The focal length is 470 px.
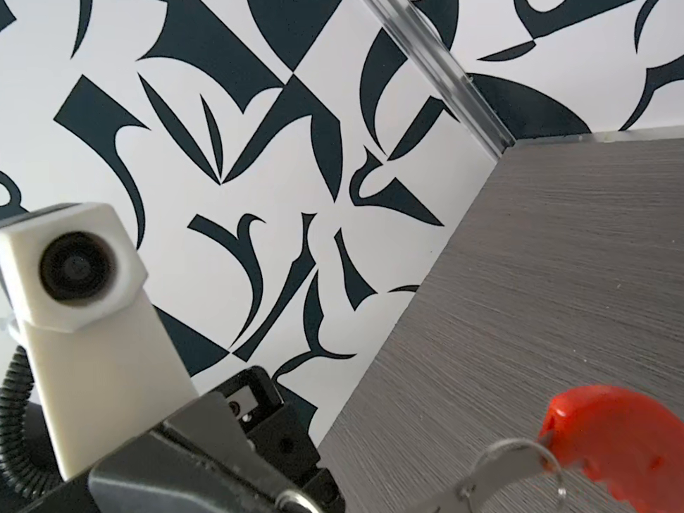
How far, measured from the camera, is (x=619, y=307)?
40.8 cm

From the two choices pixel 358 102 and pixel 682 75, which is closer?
pixel 682 75

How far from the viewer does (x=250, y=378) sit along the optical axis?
196mm

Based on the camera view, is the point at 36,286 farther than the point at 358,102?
No

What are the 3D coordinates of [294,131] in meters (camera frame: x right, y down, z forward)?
(-0.062, -0.151, 0.638)

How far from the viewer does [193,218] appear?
1.988 feet

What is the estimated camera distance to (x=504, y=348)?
1.587 ft

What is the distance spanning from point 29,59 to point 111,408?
1.642 ft

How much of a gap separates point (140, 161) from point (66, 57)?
0.390 ft

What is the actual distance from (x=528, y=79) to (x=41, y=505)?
2.079 ft

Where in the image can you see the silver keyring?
(313, 509)

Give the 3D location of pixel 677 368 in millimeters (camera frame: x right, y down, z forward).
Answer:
(254, 80, 342)

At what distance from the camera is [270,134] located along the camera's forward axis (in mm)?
627

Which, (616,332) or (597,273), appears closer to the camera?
(616,332)

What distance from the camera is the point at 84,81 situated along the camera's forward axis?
1.788ft

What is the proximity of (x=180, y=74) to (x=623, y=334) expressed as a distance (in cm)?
53.7

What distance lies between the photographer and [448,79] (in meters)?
0.684

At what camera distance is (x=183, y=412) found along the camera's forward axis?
0.503 ft
